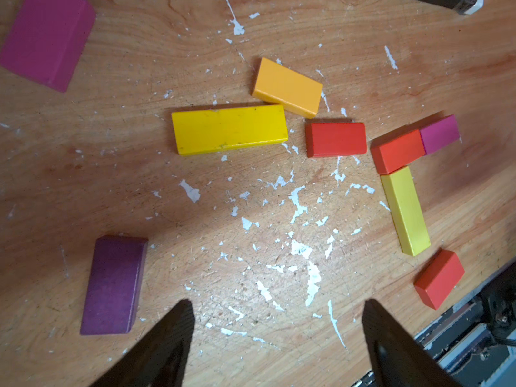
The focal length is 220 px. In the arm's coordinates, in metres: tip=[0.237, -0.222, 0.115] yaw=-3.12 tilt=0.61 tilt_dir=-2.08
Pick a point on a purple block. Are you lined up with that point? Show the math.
Purple block: pixel (113, 284)
Spot straight below the gripper: (239, 255)
Gap right in the picture ≈ -0.088 m
Gap up in the picture ≈ -0.009 m
Picture right, in the arm's axes = (cos(yaw), sin(yaw)) = (cos(-3.12), sin(-3.12)) = (-1.000, -0.022)
Picture up, in the arm's axes = (-sin(yaw), cos(yaw)) = (0.022, -1.000)
Move = gap right × picture right + gap up × picture up = -0.088 × (-1.000, -0.022) + (-0.009) × (0.022, -1.000) = (0.088, 0.011) m
Target = tip + move = (0.237, -0.222) + (0.088, 0.011) = (0.325, -0.211) m
Length of the move = √(0.088² + 0.011²) = 0.089 m
Lined up (within 0.02 m)? 0.089 ≥ 0.02, so no
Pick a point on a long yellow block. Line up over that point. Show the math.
Long yellow block: pixel (229, 129)
Spot straight below the gripper: (239, 255)
Gap right in the picture ≈ -0.012 m
Gap up in the picture ≈ 0.097 m
Picture right, in the arm's axes = (cos(yaw), sin(yaw)) = (cos(-3.12), sin(-3.12)) = (-1.000, -0.022)
Picture up, in the arm's axes = (-sin(yaw), cos(yaw)) = (0.022, -1.000)
Move = gap right × picture right + gap up × picture up = -0.012 × (-1.000, -0.022) + 0.097 × (0.022, -1.000) = (0.014, -0.097) m
Target = tip + move = (0.237, -0.222) + (0.014, -0.097) = (0.251, -0.319) m
Length of the move = √(0.014² + (-0.097)²) = 0.098 m
Already lined up (within 0.02 m)? 0.098 ≥ 0.02, so no
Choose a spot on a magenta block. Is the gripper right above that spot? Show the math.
Magenta block: pixel (46, 44)
Spot straight below the gripper: (239, 255)
Gap right in the picture ≈ -0.126 m
Gap up in the picture ≈ 0.138 m
Picture right, in the arm's axes = (cos(yaw), sin(yaw)) = (cos(-3.12), sin(-3.12)) = (-1.000, -0.022)
Picture up, in the arm's axes = (-sin(yaw), cos(yaw)) = (0.022, -1.000)
Move = gap right × picture right + gap up × picture up = -0.126 × (-1.000, -0.022) + 0.138 × (0.022, -1.000) = (0.129, -0.135) m
Target = tip + move = (0.237, -0.222) + (0.129, -0.135) = (0.366, -0.357) m
Length of the move = √(0.129² + (-0.135)²) = 0.187 m
Lined up (within 0.02 m)? 0.187 ≥ 0.02, so no
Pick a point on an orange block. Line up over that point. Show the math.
Orange block: pixel (287, 87)
Spot straight below the gripper: (239, 255)
Gap right in the picture ≈ 0.038 m
Gap up in the picture ≈ 0.135 m
Picture right, in the arm's axes = (cos(yaw), sin(yaw)) = (cos(-3.12), sin(-3.12)) = (-1.000, -0.022)
Picture up, in the arm's axes = (-sin(yaw), cos(yaw)) = (0.022, -1.000)
Move = gap right × picture right + gap up × picture up = 0.038 × (-1.000, -0.022) + 0.135 × (0.022, -1.000) = (-0.035, -0.136) m
Target = tip + move = (0.237, -0.222) + (-0.035, -0.136) = (0.202, -0.358) m
Length of the move = √((-0.035)² + (-0.136)²) = 0.140 m
Already lined up (within 0.02 m)? 0.140 ≥ 0.02, so no
